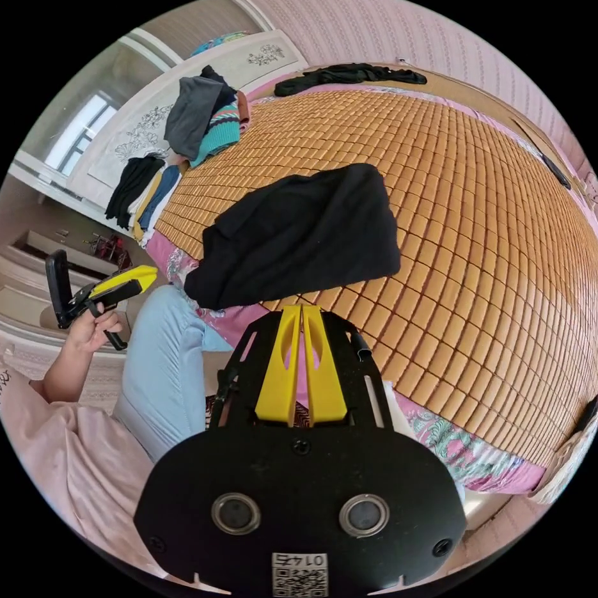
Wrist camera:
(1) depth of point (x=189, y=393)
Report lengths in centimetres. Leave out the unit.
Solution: 29.5
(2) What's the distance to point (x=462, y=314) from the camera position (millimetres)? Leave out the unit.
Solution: 164
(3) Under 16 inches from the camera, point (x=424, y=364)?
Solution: yes
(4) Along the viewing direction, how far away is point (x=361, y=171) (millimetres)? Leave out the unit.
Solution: 233
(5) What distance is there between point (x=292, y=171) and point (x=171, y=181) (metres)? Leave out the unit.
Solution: 0.580
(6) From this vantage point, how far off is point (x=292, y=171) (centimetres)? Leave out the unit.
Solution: 30.1
